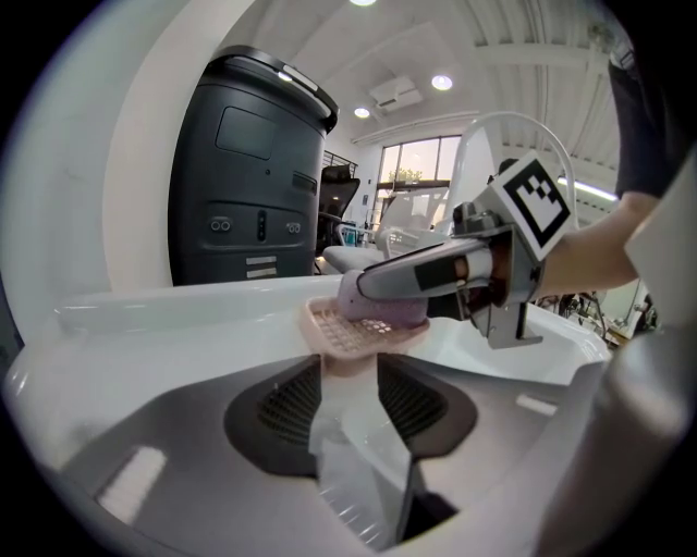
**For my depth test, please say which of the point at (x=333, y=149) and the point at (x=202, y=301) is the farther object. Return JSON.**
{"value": "point at (x=333, y=149)"}

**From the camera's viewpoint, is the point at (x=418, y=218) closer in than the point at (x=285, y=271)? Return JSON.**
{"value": false}

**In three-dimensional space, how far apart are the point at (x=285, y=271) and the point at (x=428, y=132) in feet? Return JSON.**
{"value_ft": 21.7}

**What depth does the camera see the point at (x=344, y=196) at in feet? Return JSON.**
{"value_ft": 4.2}

